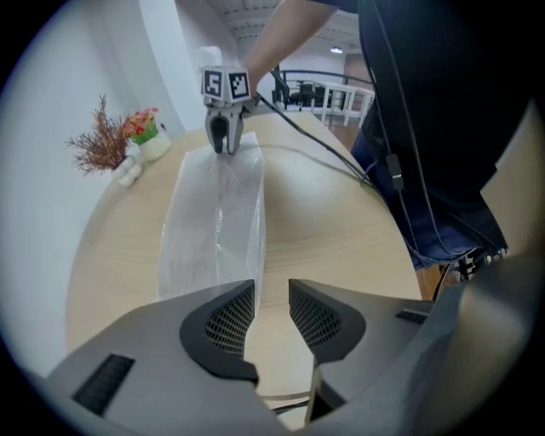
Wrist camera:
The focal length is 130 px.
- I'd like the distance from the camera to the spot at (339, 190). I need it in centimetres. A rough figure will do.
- 23 cm
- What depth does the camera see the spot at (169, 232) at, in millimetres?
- 206 mm
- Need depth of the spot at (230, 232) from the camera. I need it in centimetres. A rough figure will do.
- 20 cm
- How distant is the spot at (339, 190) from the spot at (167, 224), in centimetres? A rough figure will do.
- 35 cm
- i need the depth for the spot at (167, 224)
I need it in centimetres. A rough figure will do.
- 21 cm
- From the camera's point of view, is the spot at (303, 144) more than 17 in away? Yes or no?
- no
